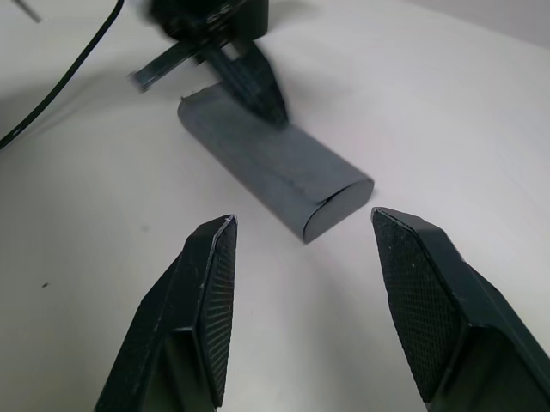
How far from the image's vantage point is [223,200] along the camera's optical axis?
233 millimetres

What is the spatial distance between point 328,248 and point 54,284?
0.509ft

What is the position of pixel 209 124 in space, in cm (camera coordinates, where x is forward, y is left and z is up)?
(24.3, 4.4, 5.7)

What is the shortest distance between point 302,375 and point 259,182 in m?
0.114

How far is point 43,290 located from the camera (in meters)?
0.183

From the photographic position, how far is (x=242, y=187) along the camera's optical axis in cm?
24.2

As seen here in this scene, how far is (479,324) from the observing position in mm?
57

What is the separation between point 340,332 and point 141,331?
11.6 centimetres

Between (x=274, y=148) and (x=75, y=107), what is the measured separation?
0.199 meters

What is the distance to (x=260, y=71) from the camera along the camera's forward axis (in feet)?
0.750

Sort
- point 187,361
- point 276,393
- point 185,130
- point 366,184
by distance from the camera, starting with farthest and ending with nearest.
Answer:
point 185,130 → point 366,184 → point 276,393 → point 187,361

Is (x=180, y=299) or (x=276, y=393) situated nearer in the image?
(x=180, y=299)

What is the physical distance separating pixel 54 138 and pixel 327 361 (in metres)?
0.267

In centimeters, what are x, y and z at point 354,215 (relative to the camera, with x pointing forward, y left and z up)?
(22.4, -5.5, -0.6)

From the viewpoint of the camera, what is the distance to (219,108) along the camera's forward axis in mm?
251

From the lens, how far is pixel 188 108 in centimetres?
25.5

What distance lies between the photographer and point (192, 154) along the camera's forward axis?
26.5 centimetres

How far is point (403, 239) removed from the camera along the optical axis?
79 millimetres

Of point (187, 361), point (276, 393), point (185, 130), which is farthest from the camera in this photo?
point (185, 130)

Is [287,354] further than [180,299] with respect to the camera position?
Yes

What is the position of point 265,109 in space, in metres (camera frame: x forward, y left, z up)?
(0.234, 0.003, 0.066)

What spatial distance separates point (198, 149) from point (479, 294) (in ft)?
0.772

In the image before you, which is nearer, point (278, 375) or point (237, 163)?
point (278, 375)
